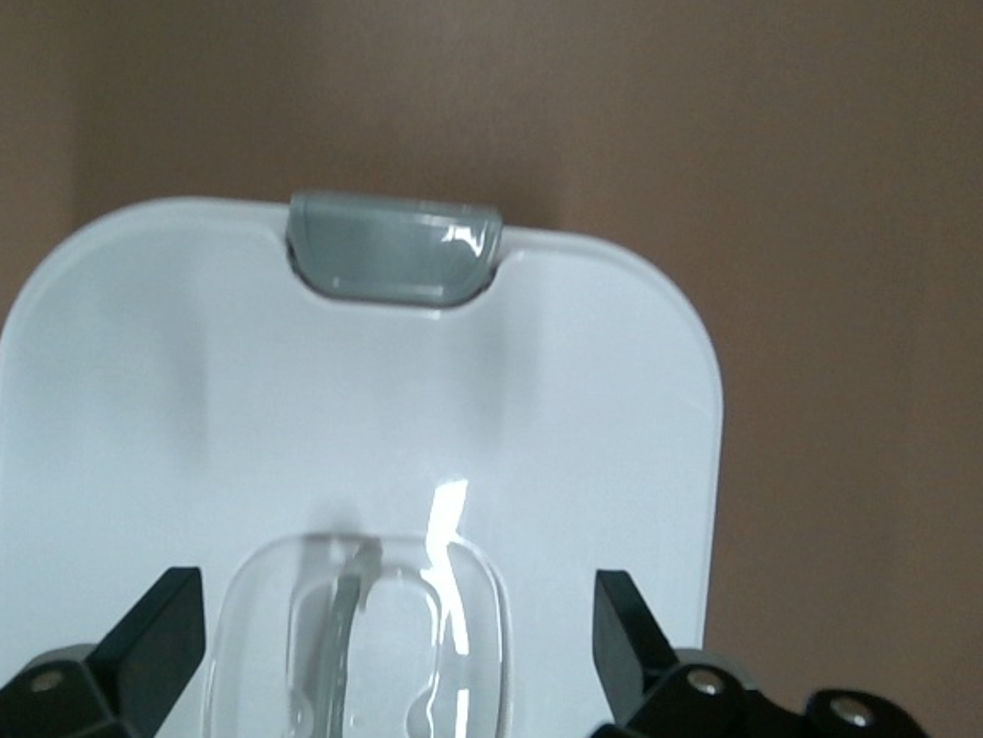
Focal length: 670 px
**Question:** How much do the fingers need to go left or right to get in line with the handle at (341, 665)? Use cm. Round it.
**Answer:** left: 2 cm

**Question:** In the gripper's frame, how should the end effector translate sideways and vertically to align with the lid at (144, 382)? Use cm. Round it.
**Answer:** left: 8 cm, then up: 5 cm

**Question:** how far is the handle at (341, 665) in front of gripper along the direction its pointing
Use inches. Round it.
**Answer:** ~2 in

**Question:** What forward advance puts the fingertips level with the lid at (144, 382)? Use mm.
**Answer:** ~40 mm

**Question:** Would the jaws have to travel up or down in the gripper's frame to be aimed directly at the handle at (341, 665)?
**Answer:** down

